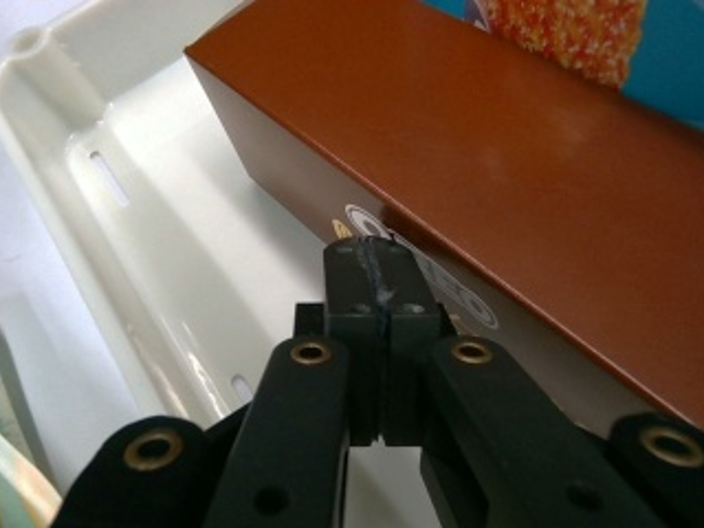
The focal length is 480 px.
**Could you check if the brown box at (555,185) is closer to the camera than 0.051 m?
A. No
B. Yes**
A

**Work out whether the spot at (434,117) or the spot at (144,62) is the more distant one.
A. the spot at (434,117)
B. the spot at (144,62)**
B

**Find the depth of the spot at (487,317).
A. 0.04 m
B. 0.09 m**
B

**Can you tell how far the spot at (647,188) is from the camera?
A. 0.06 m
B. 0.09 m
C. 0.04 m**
B

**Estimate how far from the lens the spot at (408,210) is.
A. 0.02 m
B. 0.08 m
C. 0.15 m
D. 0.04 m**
B

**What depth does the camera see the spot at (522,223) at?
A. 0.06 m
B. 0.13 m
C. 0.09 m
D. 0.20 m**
C

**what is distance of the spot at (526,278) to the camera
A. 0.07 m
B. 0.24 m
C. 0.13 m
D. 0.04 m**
A

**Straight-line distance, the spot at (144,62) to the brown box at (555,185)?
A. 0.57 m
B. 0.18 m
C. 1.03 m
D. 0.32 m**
B

